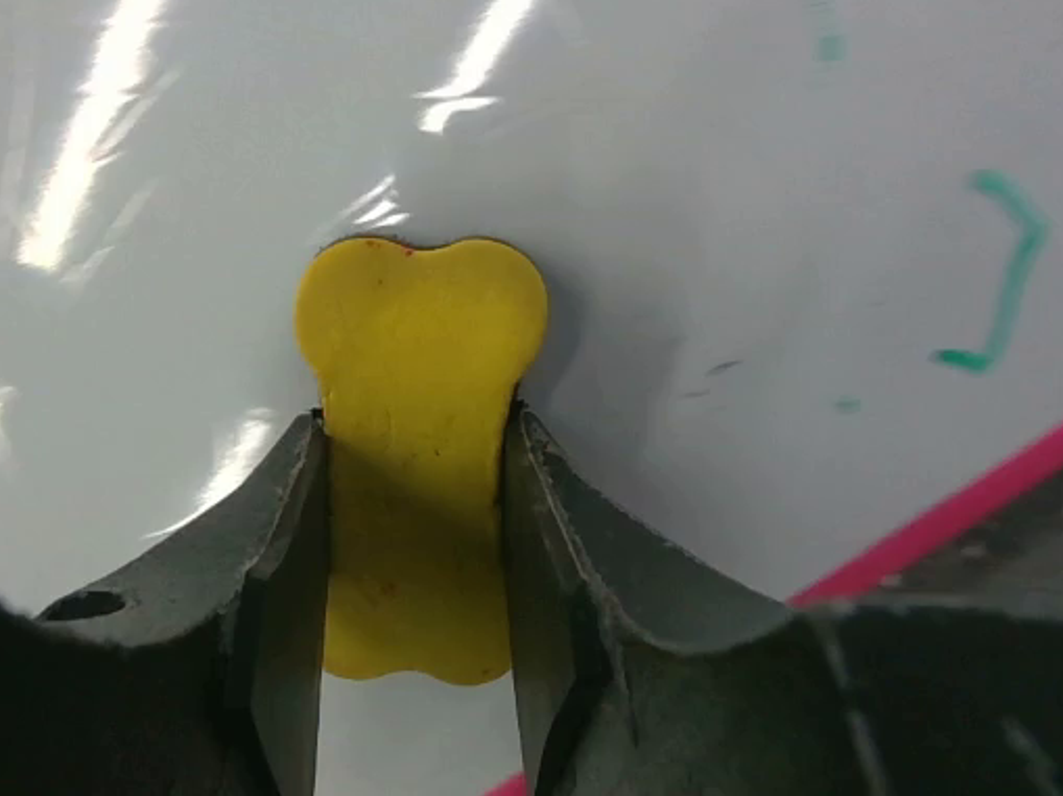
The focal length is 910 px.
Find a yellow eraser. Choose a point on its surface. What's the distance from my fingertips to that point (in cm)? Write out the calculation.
Where the fingertips would meet: pixel (420, 433), depth: about 15.0 cm
Yellow eraser: pixel (418, 322), depth: about 13.7 cm
Forward = object depth - fingertip depth = 13.7 - 15.0 = -1.3 cm
Right of the fingertips: about 0.0 cm
Down from the fingertips: about -1.8 cm
Distance = sqrt(forward^2 + right^2 + down^2) = sqrt((-1.3)^2 + 0.0^2 + (-1.8)^2) = 2.2 cm
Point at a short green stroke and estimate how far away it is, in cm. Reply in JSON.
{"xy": [990, 182], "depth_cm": 14.5}
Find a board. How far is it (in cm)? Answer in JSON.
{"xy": [861, 88], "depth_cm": 14.3}
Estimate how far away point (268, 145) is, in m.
0.15
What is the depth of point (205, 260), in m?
0.15
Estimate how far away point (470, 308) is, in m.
0.14
